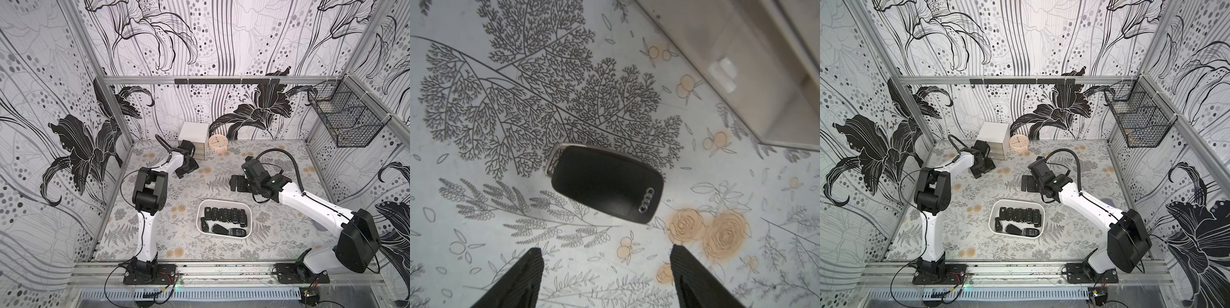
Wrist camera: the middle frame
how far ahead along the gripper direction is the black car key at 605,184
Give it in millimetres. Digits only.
17

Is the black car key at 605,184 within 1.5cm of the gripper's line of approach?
No

